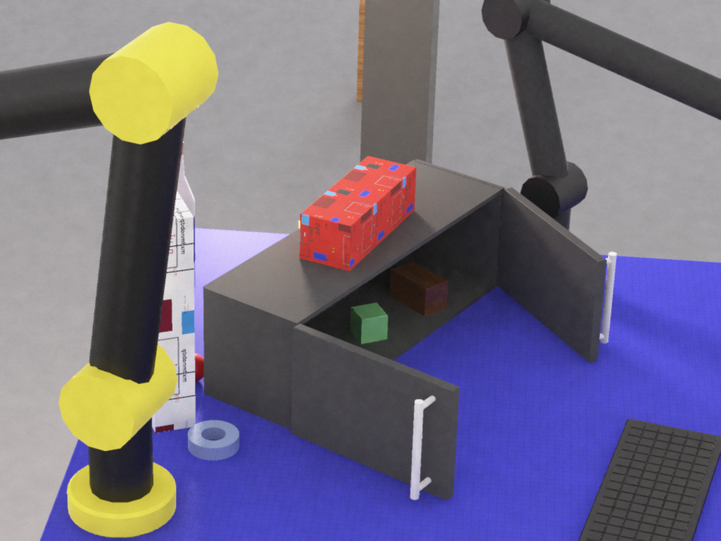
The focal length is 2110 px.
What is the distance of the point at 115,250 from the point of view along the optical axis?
2389 millimetres

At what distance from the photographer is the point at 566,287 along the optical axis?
116.48 inches

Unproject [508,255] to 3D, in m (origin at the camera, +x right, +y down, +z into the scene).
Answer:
(0.216, -0.022, 3.089)

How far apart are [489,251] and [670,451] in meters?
0.52

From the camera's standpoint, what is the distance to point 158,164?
7.638 feet

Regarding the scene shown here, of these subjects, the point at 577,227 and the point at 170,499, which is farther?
the point at 577,227

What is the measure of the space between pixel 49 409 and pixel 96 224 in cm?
85.5

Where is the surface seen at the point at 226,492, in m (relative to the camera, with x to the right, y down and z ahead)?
(-0.168, 0.278, 2.647)

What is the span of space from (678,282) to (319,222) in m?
0.65

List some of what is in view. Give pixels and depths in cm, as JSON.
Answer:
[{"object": "keyboard", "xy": [653, 484], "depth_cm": 266.3}, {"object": "box", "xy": [357, 213], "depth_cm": 282.4}]

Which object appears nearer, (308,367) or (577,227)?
(308,367)

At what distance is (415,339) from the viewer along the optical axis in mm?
2981

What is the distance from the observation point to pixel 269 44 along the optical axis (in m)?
6.24

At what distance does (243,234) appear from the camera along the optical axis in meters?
3.27

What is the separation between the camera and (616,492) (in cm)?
264.0

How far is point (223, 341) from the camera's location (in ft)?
9.15

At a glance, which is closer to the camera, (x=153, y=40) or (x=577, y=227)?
(x=153, y=40)

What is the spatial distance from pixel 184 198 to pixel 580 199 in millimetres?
581
